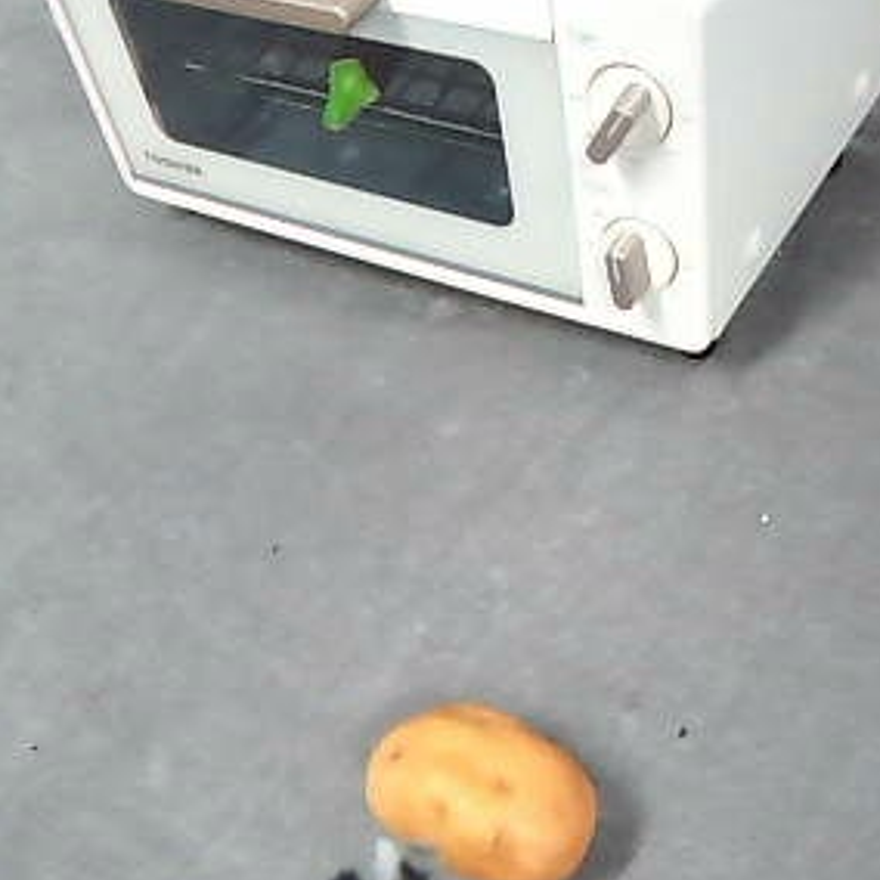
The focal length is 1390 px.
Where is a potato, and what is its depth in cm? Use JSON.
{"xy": [466, 779], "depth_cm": 50.9}
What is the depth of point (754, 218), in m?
0.63
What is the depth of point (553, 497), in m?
0.65
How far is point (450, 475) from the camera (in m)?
0.66
